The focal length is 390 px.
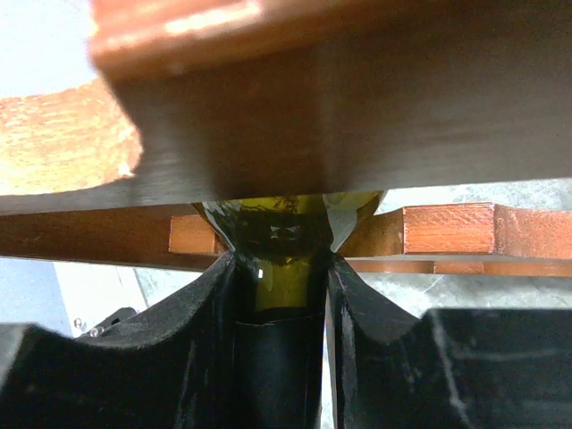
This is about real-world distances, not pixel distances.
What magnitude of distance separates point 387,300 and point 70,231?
0.095 m

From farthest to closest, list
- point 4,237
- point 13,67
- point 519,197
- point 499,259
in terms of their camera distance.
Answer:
point 13,67 → point 519,197 → point 499,259 → point 4,237

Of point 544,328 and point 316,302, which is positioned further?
point 316,302

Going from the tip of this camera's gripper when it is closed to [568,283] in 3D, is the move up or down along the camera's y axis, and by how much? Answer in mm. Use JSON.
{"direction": "down", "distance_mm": 23}

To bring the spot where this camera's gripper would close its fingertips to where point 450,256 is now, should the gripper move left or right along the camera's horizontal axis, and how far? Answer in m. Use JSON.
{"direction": "right", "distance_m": 0.050}

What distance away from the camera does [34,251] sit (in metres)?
0.110

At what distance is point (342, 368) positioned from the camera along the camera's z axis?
9.3 centimetres

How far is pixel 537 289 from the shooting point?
0.743 feet

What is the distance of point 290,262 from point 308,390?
0.038m

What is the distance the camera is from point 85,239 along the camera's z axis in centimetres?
12.4

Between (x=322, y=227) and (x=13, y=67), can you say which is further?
(x=13, y=67)

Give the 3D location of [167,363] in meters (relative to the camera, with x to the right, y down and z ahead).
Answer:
(-0.020, 0.025, 0.065)

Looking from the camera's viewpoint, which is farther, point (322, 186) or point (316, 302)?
point (316, 302)

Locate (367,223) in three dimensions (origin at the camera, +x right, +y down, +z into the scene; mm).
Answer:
(30, 3, 141)

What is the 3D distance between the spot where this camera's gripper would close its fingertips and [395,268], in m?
0.118

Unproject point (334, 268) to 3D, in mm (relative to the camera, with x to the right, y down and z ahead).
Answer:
(15, 17, 119)

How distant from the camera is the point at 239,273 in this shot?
12.4 centimetres

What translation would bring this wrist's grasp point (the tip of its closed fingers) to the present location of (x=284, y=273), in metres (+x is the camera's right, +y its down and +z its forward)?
(-0.001, -0.001, -0.037)

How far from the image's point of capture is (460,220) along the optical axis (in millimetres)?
112

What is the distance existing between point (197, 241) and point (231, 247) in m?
0.036

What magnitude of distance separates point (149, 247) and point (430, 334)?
12.9 cm

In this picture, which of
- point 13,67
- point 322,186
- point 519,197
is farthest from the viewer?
point 13,67

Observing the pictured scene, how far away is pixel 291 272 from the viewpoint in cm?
11.3

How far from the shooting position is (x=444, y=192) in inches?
10.23

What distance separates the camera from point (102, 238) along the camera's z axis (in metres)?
0.129

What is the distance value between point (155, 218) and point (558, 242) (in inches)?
5.44
